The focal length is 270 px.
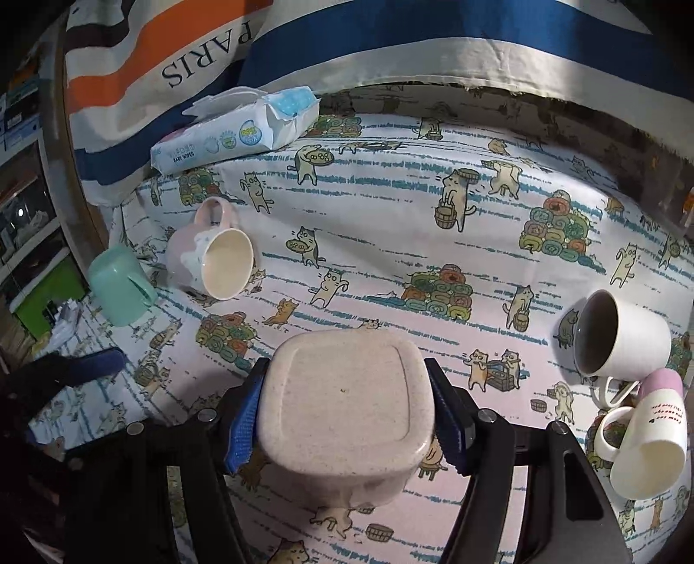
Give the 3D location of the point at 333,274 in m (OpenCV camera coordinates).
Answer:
(-0.015, -0.021, 0.300)

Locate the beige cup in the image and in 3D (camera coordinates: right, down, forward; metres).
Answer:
(347, 408), at (0.000, 0.040, 0.087)

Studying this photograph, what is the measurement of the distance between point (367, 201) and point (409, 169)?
0.159ft

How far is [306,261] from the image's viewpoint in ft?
0.994

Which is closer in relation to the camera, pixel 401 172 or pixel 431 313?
pixel 401 172

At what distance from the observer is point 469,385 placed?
0.194 m

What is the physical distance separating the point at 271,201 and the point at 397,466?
25.7 cm

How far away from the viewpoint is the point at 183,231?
27.1 cm

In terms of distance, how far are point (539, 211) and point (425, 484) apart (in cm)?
22.4

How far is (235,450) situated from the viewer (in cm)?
6.7

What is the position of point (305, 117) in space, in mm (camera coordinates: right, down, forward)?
(-46, -195, 249)

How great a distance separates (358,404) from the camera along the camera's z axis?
0.289ft

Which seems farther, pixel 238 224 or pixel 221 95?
pixel 238 224

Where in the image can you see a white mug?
(620, 339)

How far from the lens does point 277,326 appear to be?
256 millimetres

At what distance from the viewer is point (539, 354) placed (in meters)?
0.205

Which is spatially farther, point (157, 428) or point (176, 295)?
point (176, 295)

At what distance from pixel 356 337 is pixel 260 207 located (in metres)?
0.221

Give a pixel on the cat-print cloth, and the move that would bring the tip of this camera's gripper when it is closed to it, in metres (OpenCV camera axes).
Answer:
(391,208), offset (0.037, -0.109, 0.092)

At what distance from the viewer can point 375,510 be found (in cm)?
12.8
